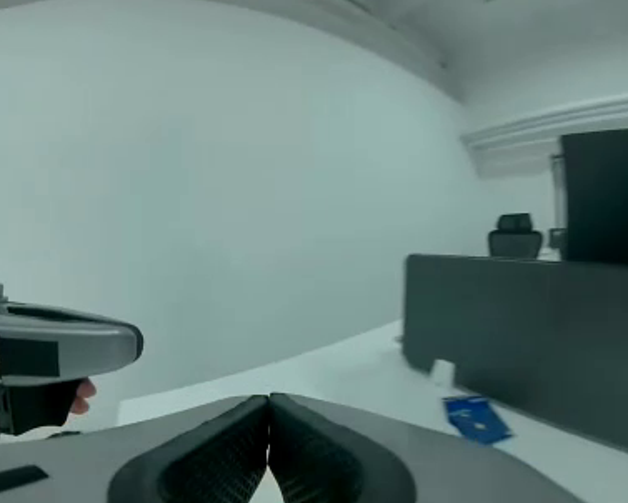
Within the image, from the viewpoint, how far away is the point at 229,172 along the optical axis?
1144 mm

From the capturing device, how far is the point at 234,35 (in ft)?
3.805

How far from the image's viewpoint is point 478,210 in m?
2.788

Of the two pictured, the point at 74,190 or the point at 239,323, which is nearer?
the point at 74,190

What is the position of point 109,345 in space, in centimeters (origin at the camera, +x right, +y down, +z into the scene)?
(-10.7, 5.0, 10.1)

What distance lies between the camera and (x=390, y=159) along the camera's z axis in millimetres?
1831

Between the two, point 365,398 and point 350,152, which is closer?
point 365,398

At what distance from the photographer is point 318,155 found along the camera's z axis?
1.452m

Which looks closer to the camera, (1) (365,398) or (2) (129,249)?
(1) (365,398)

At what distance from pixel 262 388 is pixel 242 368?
2.676 ft

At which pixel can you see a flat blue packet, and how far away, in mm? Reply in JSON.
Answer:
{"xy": [475, 418], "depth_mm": 326}

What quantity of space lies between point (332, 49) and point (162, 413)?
2185 millimetres

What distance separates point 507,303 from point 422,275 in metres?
0.164

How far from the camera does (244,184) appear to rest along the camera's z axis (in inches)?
46.75

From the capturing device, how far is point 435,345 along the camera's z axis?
1.517 ft

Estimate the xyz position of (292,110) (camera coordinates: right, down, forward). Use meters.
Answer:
(-0.106, -0.815, 1.356)

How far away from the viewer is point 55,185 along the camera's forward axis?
699 millimetres

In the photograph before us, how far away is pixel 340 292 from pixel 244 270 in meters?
0.633
